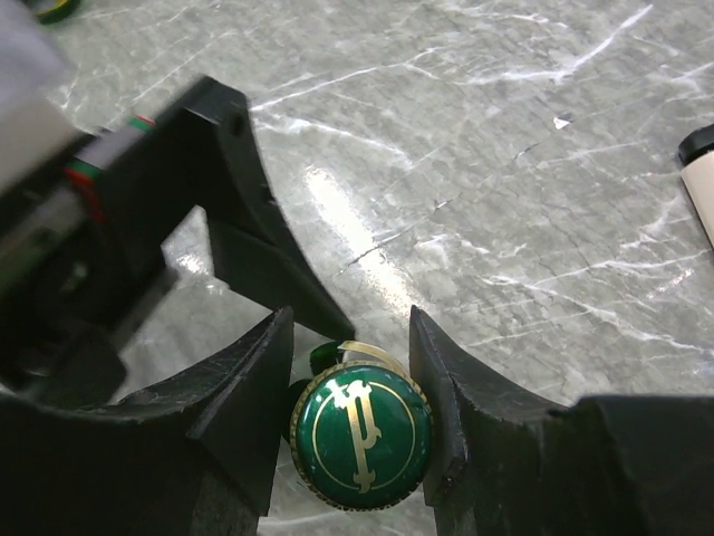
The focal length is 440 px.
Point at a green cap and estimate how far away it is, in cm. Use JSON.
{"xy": [360, 423], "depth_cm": 9.6}
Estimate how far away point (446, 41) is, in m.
0.334
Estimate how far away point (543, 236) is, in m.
0.282
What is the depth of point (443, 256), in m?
0.284
